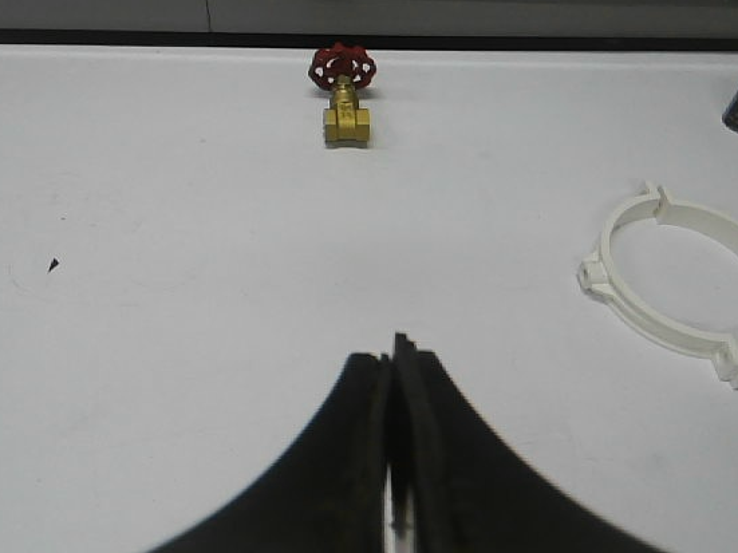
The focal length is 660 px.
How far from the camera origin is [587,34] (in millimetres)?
583

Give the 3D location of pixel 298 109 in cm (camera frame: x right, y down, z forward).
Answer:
(-5.6, -13.3, 51.9)

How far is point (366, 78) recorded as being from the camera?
517 millimetres

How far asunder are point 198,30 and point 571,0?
0.315 m

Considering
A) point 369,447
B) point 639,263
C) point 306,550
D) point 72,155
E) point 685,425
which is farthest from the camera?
point 72,155

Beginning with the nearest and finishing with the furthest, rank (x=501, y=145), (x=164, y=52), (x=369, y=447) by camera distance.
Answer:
(x=369, y=447), (x=501, y=145), (x=164, y=52)

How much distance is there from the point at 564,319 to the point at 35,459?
308 millimetres

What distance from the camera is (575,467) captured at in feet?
1.173

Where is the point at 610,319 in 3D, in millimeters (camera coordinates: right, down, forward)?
(154, 27, 417)

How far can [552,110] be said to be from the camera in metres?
0.536

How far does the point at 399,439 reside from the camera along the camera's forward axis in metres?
0.109

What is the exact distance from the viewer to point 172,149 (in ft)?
1.588

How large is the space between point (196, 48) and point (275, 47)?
0.066 m

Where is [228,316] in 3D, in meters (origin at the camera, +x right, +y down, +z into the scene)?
(-0.085, 0.024, 0.403)

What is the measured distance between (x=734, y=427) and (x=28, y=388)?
1.292 feet

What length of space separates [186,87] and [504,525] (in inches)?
20.28

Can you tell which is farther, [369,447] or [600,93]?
[600,93]

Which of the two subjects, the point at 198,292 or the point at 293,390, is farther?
the point at 198,292

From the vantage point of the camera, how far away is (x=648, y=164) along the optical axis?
504 millimetres

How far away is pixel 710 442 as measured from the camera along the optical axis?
370 millimetres

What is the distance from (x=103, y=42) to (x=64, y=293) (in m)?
0.257

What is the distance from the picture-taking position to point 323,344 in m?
0.395

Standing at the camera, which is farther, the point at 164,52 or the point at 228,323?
the point at 164,52
